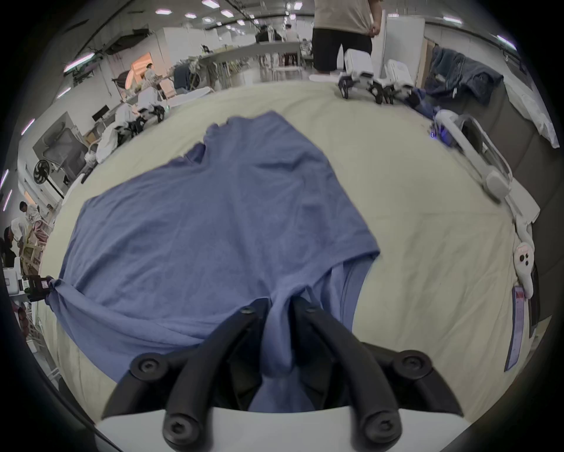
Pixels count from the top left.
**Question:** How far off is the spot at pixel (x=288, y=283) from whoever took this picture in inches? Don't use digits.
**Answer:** Five inches

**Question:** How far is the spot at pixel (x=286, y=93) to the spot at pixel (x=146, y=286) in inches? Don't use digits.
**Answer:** Twenty-four inches

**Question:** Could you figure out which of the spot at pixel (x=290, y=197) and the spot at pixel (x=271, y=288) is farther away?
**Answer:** The spot at pixel (x=290, y=197)

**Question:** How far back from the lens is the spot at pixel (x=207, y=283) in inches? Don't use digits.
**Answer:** Six inches

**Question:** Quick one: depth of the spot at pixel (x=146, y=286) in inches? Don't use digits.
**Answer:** Six inches

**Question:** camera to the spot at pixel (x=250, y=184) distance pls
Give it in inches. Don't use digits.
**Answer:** Eight inches

